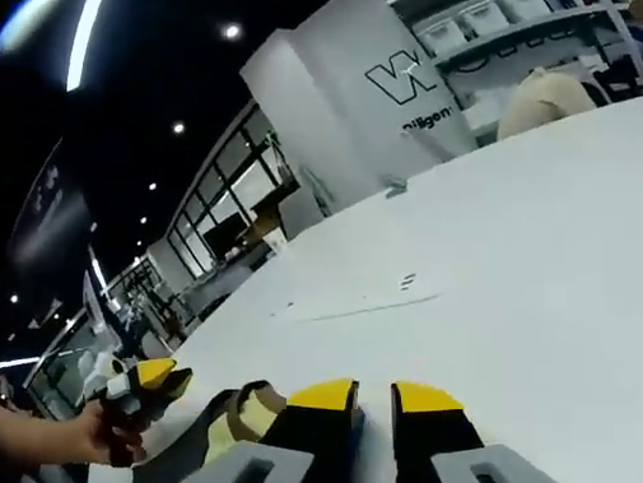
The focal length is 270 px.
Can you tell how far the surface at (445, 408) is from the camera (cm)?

7.1 cm.

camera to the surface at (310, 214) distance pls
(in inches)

95.0 in.

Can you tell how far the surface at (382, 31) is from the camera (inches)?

75.4 in.

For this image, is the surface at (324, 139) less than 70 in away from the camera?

Nope.

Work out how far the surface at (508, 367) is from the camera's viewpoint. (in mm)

105 mm.

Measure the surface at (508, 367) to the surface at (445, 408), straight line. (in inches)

2.6 in.

